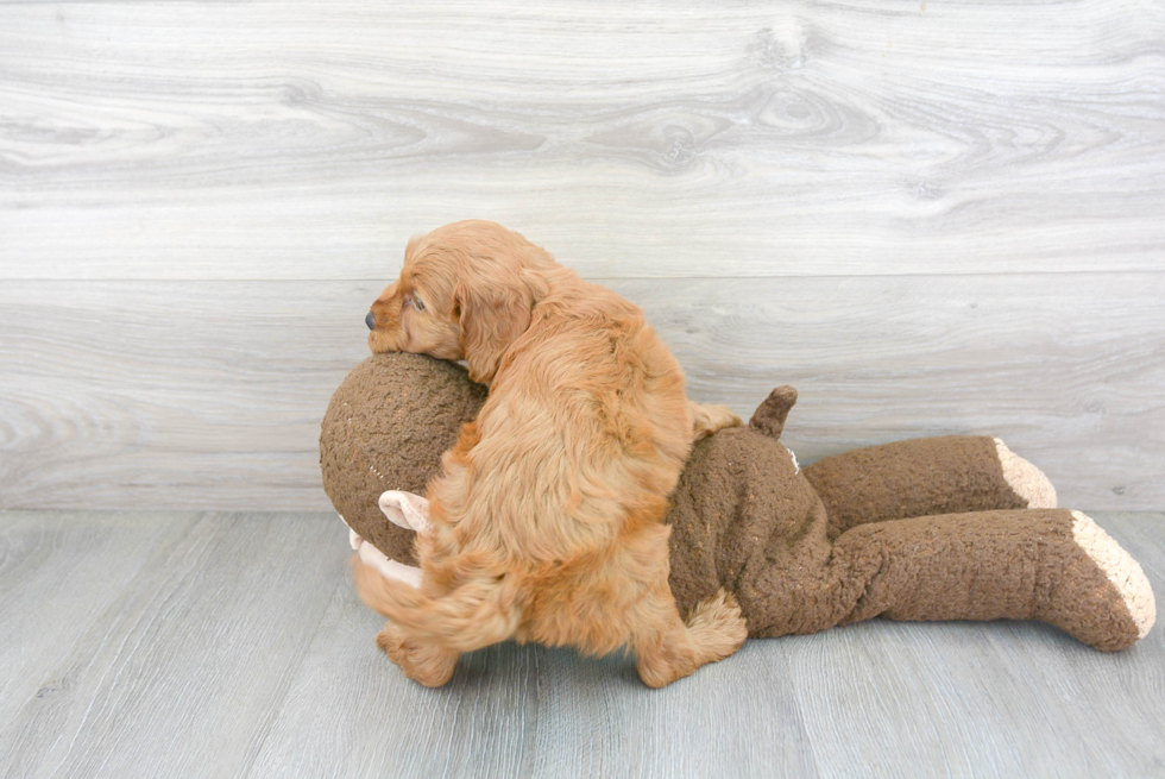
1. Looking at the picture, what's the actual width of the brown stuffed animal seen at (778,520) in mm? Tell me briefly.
Approximately 183 millimetres.
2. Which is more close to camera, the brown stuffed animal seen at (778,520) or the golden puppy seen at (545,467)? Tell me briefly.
It's the golden puppy.
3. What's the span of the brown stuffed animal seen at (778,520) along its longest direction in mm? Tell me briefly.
Approximately 637 millimetres.
